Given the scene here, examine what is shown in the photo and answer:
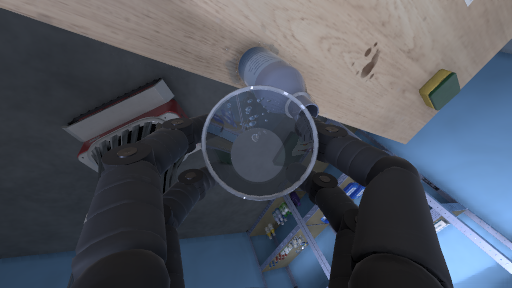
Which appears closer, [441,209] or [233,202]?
[441,209]

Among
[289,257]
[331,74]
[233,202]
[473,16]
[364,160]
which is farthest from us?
[289,257]

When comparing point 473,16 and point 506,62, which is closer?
point 473,16

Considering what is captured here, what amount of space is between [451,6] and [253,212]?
7.377 ft

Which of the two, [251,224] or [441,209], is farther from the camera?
[251,224]

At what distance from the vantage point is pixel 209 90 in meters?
1.198

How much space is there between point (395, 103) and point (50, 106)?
4.796 ft

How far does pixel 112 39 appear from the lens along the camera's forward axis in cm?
21.6

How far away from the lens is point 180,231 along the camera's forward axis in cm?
201.2

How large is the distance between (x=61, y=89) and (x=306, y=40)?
1.217 meters

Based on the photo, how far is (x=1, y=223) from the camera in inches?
49.60

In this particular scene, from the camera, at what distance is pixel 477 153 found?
3.938ft

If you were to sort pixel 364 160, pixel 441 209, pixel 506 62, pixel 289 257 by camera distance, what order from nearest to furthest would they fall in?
1. pixel 364 160
2. pixel 441 209
3. pixel 506 62
4. pixel 289 257

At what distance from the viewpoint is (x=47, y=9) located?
18.6 cm

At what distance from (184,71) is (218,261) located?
1.959 meters

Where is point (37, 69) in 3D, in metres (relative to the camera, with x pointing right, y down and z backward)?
(-0.982, -0.335, -0.865)

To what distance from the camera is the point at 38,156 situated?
3.571 ft

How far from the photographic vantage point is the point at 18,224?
1307 mm

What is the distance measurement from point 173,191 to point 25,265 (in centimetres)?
234.2

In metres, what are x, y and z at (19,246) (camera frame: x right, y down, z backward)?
(-1.747, 0.757, -1.421)

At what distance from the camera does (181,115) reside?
1034mm

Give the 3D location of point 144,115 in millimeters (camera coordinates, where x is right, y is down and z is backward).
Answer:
(-578, -148, -998)

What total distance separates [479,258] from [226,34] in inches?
71.32
